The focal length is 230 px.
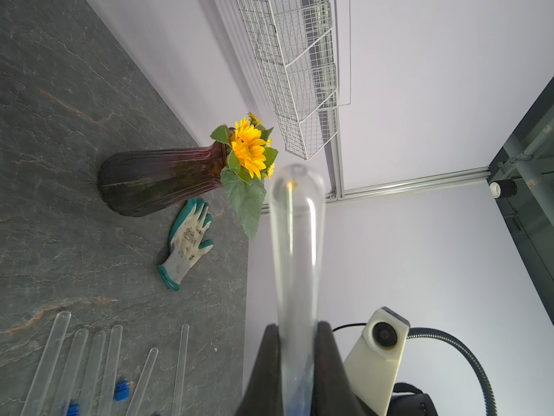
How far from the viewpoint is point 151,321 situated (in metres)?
0.425

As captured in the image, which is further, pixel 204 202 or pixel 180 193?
pixel 204 202

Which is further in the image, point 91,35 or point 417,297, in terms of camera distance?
point 417,297

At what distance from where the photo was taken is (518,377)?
601 mm

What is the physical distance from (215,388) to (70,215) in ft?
1.609

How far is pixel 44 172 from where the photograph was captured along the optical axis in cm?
30.4

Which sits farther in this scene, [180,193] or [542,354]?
[542,354]

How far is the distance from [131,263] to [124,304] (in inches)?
2.36

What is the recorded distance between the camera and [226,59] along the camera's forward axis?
515 mm

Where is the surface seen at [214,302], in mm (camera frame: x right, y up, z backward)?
(-162, -231, -625)

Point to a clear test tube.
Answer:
(297, 252)

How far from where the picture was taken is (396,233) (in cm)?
83.9

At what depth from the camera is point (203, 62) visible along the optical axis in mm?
517

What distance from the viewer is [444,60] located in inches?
19.32

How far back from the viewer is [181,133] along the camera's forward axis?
587 mm

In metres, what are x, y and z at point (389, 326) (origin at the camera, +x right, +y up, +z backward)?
(0.099, -0.096, -0.199)

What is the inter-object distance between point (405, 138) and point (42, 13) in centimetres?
79.0

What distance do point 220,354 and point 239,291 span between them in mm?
190
